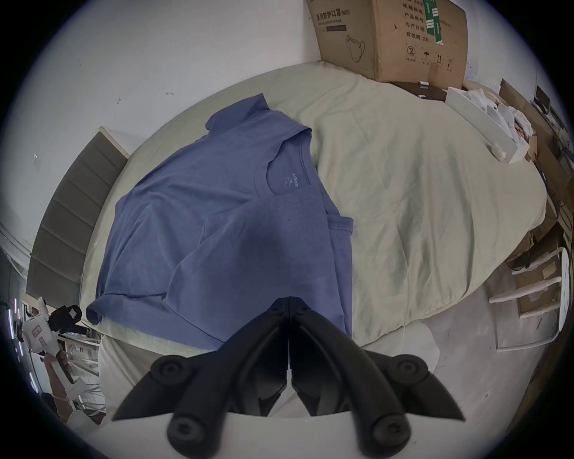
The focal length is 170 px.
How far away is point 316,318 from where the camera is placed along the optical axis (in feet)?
0.257

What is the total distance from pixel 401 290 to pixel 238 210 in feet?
0.713

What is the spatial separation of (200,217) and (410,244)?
29.1 cm

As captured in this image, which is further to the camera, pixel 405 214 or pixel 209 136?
pixel 209 136

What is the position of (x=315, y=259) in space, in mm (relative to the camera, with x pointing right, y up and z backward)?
(31, -31, -175)

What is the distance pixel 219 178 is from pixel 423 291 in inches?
13.25

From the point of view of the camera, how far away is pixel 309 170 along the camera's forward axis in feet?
0.759

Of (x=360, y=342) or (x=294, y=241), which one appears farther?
(x=294, y=241)

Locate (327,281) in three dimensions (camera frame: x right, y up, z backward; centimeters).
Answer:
(4.1, -5.2, -16.5)

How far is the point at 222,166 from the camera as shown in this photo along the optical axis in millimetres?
295

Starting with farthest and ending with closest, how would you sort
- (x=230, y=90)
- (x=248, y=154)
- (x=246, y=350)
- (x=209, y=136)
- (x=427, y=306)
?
(x=230, y=90) > (x=209, y=136) > (x=248, y=154) > (x=427, y=306) > (x=246, y=350)

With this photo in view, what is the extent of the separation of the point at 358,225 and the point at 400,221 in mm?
53

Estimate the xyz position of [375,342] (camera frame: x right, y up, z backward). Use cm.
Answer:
(8.9, -11.3, -13.1)

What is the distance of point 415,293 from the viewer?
0.135 metres

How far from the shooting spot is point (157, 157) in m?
0.476

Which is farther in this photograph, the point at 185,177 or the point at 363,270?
the point at 185,177

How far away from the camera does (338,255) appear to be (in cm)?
17.3

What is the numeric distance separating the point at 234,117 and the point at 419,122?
0.428 meters

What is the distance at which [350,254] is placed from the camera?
0.171 meters

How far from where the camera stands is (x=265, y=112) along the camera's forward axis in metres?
0.355

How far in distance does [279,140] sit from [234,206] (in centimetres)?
14.5

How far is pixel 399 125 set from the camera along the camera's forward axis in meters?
0.243

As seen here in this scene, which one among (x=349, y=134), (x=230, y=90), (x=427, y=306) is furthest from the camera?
(x=230, y=90)
